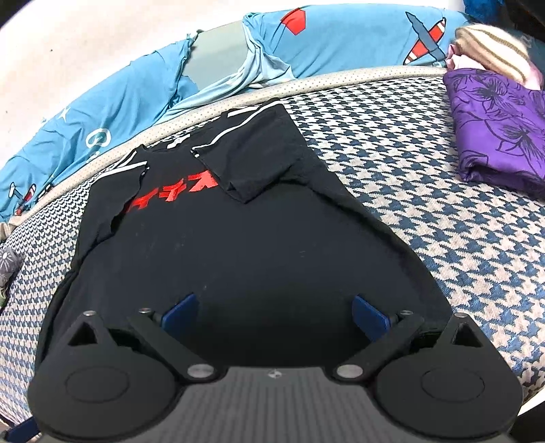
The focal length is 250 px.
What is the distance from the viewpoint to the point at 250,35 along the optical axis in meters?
0.368

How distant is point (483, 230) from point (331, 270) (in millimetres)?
149

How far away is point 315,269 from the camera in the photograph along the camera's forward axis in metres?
0.196

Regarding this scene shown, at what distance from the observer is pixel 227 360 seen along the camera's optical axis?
0.545 feet

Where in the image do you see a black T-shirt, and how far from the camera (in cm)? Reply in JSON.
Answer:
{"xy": [245, 245], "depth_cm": 22.9}

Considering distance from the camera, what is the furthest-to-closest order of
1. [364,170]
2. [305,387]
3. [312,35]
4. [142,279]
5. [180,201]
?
[312,35] > [180,201] > [364,170] > [142,279] > [305,387]

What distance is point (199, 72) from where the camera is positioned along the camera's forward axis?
1.333 feet

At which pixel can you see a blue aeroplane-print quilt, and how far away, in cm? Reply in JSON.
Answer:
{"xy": [102, 112], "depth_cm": 41.0}

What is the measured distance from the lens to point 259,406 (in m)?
0.045

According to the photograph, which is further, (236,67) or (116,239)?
(236,67)

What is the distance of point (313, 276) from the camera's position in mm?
193

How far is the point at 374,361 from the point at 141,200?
33.9 cm

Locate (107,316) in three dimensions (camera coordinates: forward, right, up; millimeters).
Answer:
(211, -171, -82)

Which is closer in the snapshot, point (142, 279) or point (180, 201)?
point (142, 279)

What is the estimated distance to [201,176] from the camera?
0.309 m

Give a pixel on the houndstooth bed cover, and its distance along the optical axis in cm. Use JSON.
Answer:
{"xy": [442, 190], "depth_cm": 21.2}

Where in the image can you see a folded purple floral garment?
(501, 129)

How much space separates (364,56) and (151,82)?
1.439 ft

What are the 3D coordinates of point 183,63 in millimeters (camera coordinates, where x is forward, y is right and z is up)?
(384, -175, 335)

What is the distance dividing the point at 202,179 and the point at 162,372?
0.282m

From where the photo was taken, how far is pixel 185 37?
402 mm
